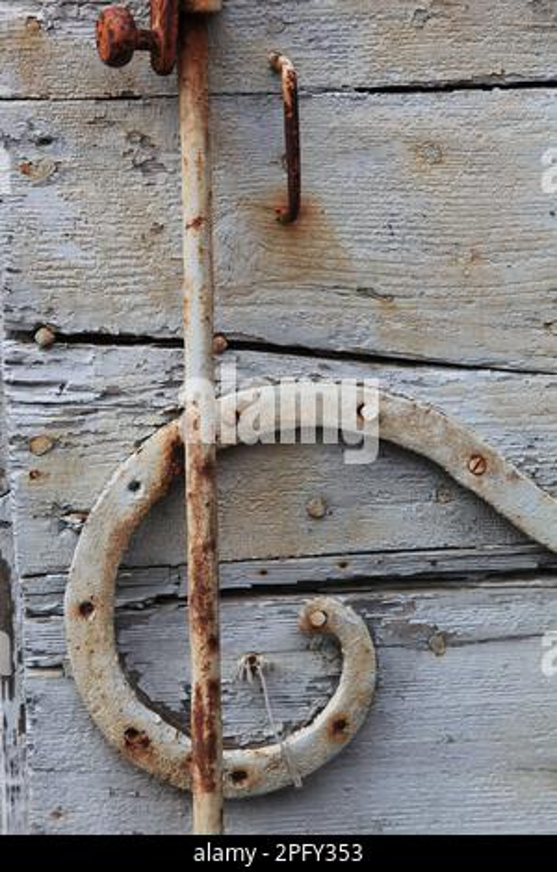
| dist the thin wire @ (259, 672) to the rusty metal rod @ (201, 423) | 16.3cm |
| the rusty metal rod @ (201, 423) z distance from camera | 110.7cm |
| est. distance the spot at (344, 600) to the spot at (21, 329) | 23.1cm |
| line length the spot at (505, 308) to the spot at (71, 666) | 30.7cm |
